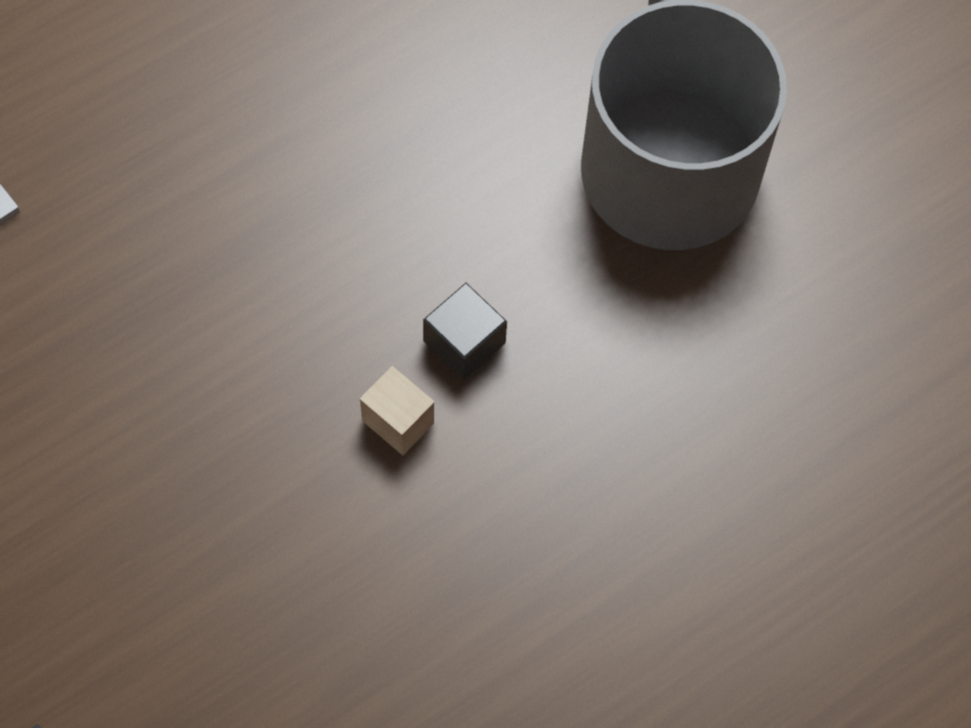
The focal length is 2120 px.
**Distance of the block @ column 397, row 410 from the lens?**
~95.6 centimetres.

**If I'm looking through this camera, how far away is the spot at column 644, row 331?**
~100.3 centimetres.

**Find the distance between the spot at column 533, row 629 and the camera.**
~94.6 centimetres.

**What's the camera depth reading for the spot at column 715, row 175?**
~95.2 centimetres.

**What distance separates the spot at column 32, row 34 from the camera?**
~105.9 centimetres.

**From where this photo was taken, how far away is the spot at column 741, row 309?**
~100.9 centimetres.

